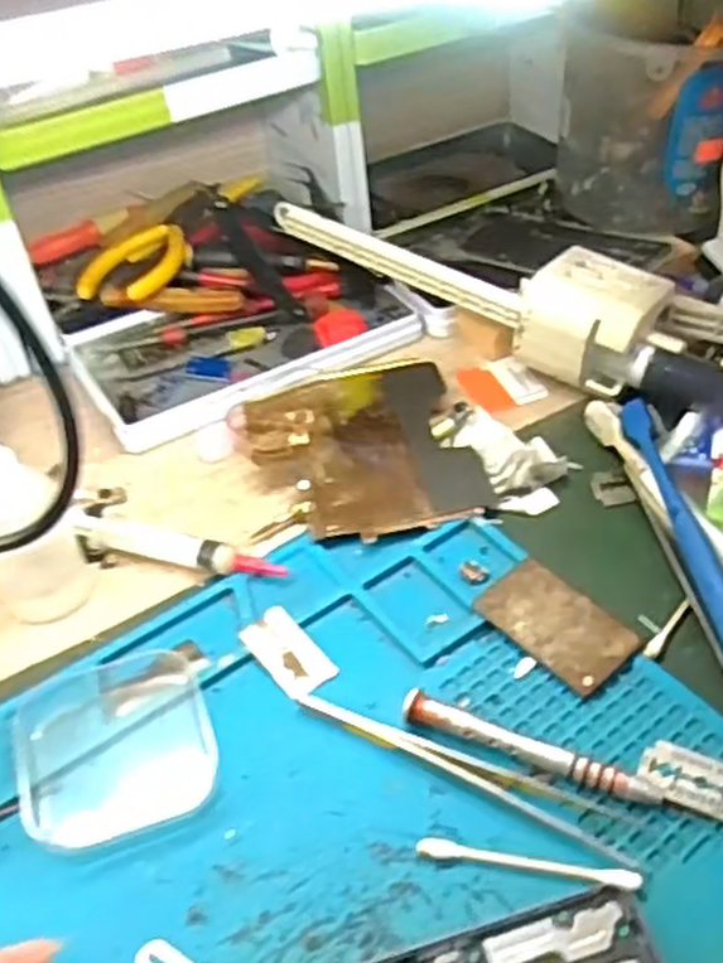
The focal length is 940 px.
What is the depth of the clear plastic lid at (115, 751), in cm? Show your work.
Opposite edges: (16, 786), (215, 732)
True size across the view ≈ 7.5 cm
Apparent size = √((215 - 16)² + (786 - 732)²) = 206 px
Distance from the camera = focal length × true size / apparent size = 940 × 7.5 / 206 = 34.2 cm
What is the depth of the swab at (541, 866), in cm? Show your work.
Opposite edges: (416, 846), (643, 882)
True size across the view ≈ 7.4 cm
Apparent size = √((643 - 416)² + (882 - 846)²) = 230 px
Distance from the camera = focal length × true size / apparent size = 940 × 7.4 / 230 = 30.2 cm
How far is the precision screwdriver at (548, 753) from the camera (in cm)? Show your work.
Opposite edges: (405, 701), (661, 802)
True size across the view ≈ 9.7 cm
Apparent size = √((661 - 405)² + (802 - 701)²) = 275 px
Distance from the camera = focal length × true size / apparent size = 940 × 9.7 / 275 = 33.2 cm
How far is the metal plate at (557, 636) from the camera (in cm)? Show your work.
Opposite edges: (500, 578), (619, 671)
True size across the view ≈ 6.0 cm
Apparent size = √((619 - 500)² + (671 - 578)²) = 151 px
Distance from the camera = focal length × true size / apparent size = 940 × 6.0 / 151 = 37.4 cm
